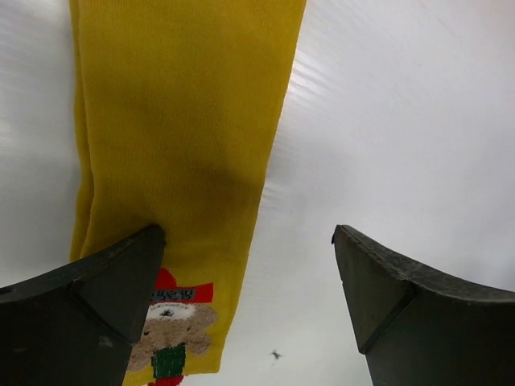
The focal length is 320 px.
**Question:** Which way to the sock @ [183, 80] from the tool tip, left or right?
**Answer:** left

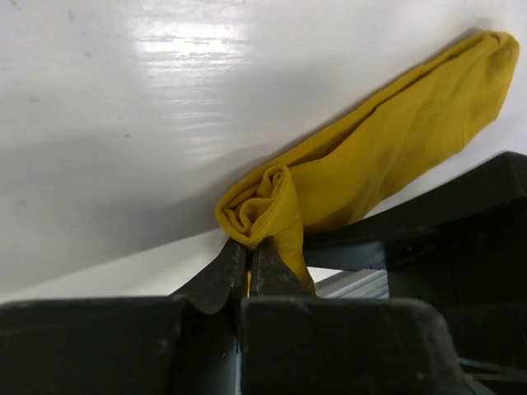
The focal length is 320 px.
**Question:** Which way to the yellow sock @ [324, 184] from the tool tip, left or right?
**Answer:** right

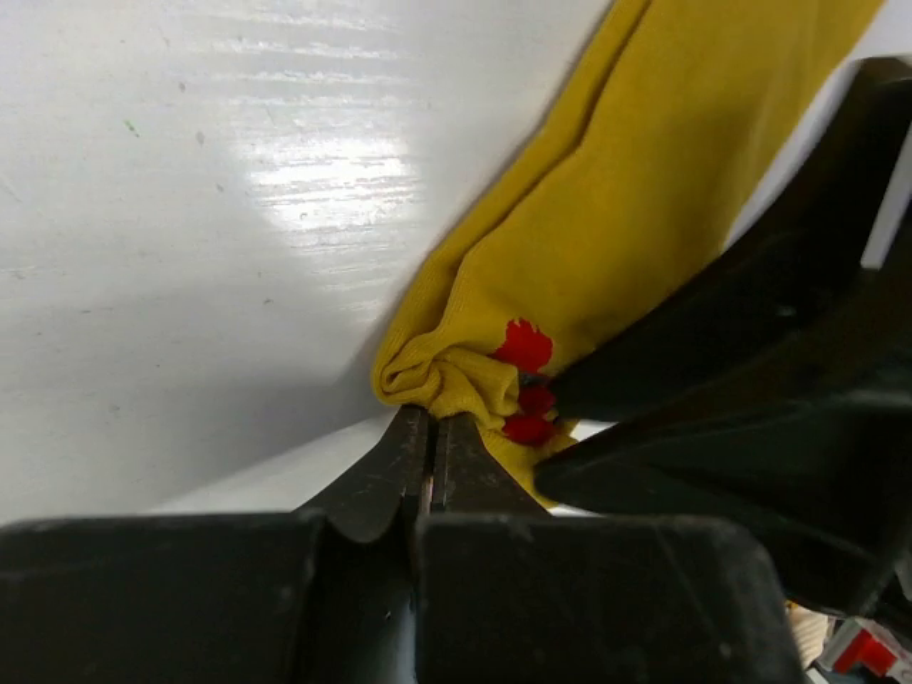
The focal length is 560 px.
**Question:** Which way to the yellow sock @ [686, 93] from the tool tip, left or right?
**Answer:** right

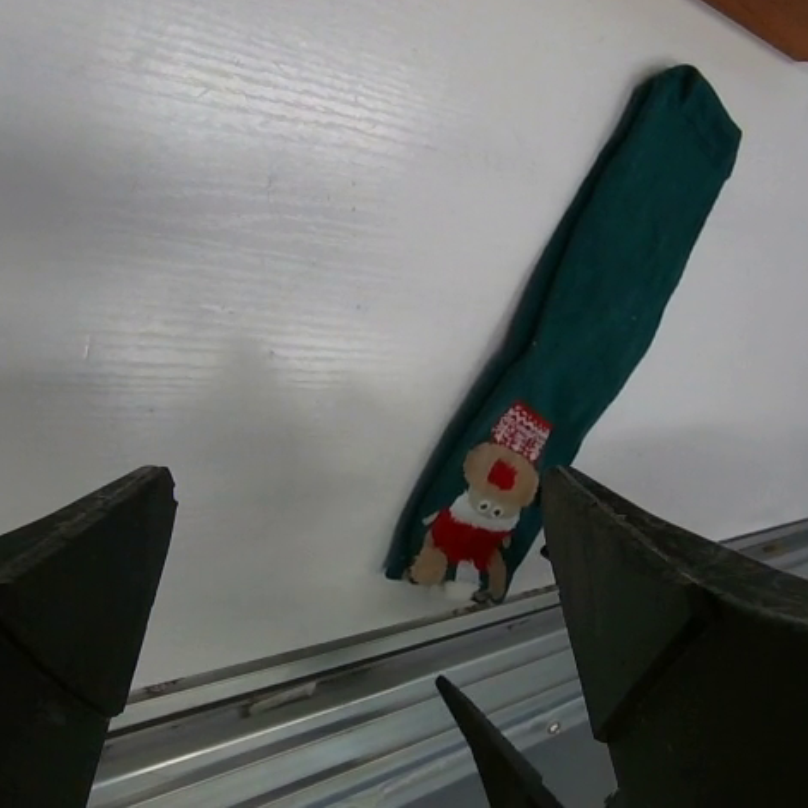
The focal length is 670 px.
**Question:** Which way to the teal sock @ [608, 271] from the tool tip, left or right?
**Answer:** right

